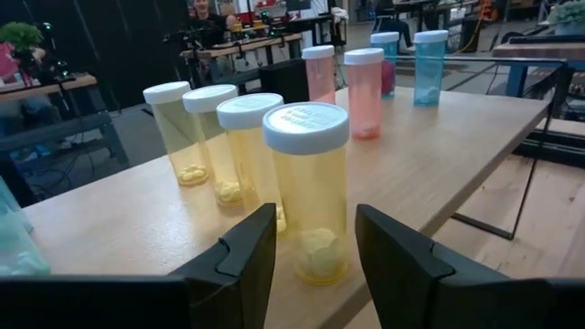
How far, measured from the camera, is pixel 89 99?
2350 mm

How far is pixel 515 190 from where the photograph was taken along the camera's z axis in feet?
1.24

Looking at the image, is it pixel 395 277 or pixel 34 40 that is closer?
pixel 395 277

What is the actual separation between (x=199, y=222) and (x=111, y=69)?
14.453 feet

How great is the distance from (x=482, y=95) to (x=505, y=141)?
4.09 inches

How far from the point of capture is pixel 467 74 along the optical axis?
3.65 m

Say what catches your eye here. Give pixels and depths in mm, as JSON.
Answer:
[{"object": "yellow bottle", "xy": [309, 186], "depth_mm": 88}]

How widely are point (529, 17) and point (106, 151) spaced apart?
6279 millimetres

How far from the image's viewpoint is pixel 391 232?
8.1cm

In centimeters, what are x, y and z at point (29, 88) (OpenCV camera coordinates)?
(-179.1, -53.3, 198.3)

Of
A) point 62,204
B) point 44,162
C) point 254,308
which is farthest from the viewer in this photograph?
point 44,162

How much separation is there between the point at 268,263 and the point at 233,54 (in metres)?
3.39

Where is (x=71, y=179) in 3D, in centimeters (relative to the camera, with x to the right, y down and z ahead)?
(-183.8, 10.5, 242.0)

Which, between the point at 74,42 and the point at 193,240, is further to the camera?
the point at 74,42

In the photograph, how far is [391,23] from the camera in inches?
187.53

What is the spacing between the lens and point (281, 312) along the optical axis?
0.10 meters

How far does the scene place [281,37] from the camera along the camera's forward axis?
3460 mm

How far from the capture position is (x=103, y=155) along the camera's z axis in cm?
283.9
